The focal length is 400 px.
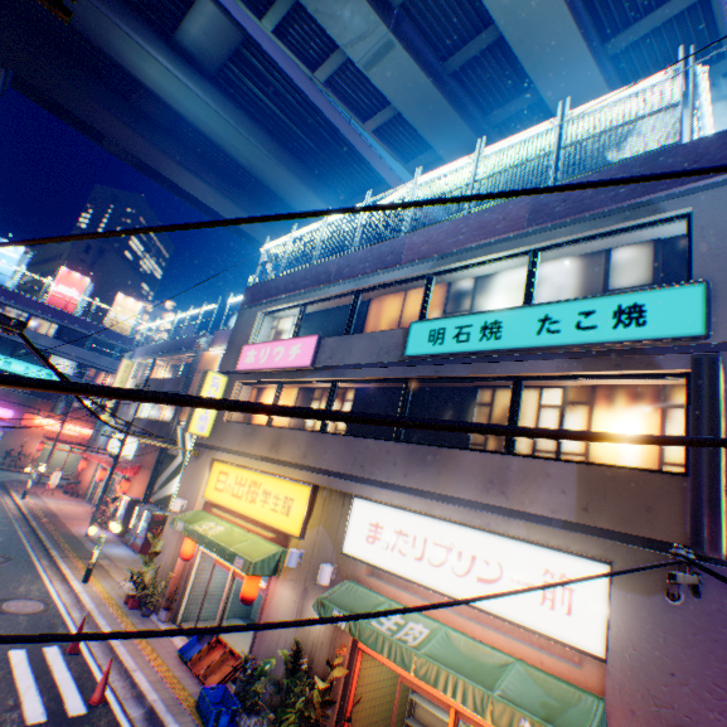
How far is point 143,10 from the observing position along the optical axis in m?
20.9

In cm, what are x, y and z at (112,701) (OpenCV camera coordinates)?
(-565, 761, 881)

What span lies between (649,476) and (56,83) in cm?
3472

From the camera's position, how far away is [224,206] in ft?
106

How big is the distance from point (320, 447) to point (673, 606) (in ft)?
25.7

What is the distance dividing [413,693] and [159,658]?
6.83 meters

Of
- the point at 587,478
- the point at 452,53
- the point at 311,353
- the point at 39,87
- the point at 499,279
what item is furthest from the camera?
the point at 39,87

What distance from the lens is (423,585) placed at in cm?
780

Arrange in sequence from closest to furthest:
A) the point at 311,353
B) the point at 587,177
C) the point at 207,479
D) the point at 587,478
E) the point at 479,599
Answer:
the point at 479,599
the point at 587,478
the point at 587,177
the point at 311,353
the point at 207,479

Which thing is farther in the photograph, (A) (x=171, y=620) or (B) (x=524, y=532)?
(A) (x=171, y=620)

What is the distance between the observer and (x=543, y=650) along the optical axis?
6427 mm

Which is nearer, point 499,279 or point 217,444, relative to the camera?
point 499,279

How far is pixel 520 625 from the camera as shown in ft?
21.3

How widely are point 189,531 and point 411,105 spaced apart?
66.6 ft

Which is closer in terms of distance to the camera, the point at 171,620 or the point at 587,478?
the point at 587,478

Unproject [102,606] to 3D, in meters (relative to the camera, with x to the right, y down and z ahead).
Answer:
(-8.55, 7.98, 12.89)

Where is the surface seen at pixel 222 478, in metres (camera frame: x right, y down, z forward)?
(-4.95, 4.03, 13.97)

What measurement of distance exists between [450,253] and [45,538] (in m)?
21.9

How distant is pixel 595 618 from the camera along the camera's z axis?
5925 mm

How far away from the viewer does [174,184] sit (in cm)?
3409

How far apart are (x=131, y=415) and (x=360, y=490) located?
684 inches

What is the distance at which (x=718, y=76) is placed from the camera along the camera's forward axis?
16881mm

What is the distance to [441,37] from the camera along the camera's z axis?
1776 centimetres
